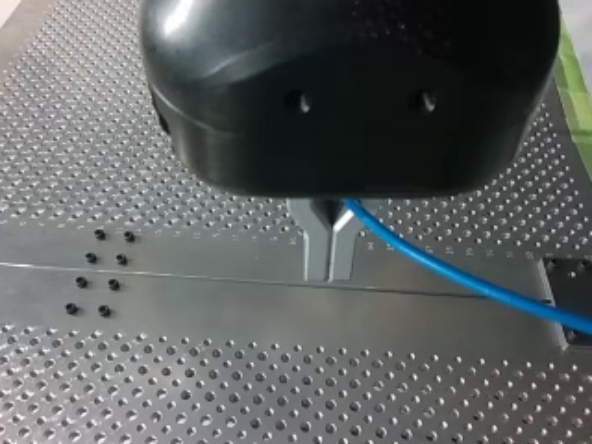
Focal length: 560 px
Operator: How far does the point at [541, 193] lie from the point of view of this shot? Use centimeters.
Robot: That's 63.5 centimeters.
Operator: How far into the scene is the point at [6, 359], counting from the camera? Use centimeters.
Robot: 47.8 centimeters or so.
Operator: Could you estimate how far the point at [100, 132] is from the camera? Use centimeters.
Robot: 68.2 centimeters or so.
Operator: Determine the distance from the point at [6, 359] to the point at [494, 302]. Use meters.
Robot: Around 0.442 meters, point to point.
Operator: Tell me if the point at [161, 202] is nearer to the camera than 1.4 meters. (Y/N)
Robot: Y
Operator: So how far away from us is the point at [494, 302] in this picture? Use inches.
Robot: The point at [494, 302] sits about 21.0 inches away.
